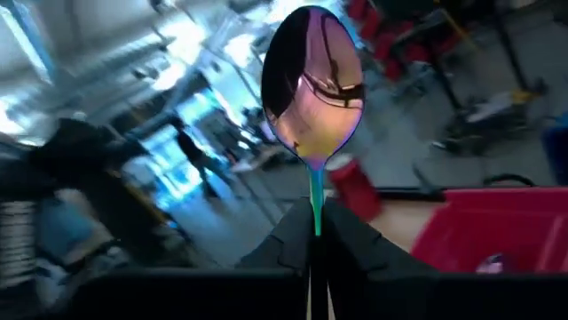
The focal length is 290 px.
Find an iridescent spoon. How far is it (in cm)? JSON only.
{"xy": [312, 94], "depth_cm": 9.7}
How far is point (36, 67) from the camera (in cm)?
360.3
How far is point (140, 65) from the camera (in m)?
4.12
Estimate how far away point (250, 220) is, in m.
3.33
